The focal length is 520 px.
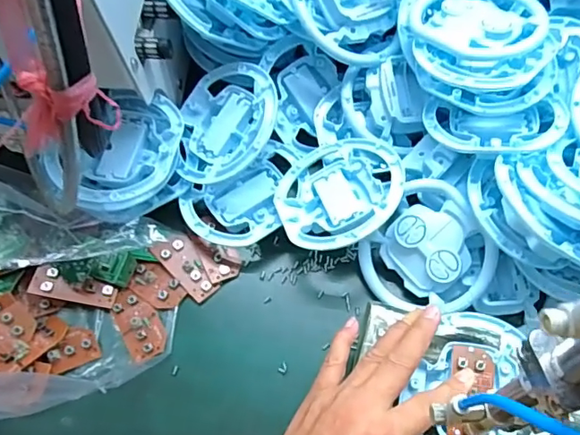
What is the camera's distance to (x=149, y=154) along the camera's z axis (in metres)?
0.443

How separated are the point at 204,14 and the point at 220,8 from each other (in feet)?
0.044

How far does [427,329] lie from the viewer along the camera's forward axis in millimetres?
329

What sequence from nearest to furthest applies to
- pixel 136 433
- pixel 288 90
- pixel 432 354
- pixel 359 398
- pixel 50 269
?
pixel 359 398, pixel 432 354, pixel 136 433, pixel 50 269, pixel 288 90

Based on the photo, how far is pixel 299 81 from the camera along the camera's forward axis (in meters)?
0.466

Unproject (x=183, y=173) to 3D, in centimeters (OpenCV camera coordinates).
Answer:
(-8.5, -3.5, 44.1)

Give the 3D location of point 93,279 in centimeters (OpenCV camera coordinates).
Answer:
(-15.1, 5.0, 42.2)

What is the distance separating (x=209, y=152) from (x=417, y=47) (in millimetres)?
185

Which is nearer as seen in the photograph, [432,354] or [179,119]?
[432,354]

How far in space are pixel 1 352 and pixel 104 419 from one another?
87mm

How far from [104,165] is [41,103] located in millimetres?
186

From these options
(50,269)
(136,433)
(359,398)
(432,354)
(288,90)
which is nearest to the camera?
(359,398)

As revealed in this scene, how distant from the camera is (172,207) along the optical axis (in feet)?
1.466

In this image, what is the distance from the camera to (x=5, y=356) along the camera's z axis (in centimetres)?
39.1

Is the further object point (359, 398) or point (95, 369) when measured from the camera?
point (95, 369)

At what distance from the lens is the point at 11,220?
0.437 metres

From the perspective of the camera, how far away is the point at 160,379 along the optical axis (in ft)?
1.276

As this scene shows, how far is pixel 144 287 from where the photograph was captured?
423mm

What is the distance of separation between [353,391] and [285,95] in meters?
0.269

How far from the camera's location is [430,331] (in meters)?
0.328

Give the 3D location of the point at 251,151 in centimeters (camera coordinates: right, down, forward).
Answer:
(-2.8, -4.9, 41.1)

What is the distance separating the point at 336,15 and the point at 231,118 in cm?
11.8

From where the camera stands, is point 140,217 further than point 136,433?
Yes
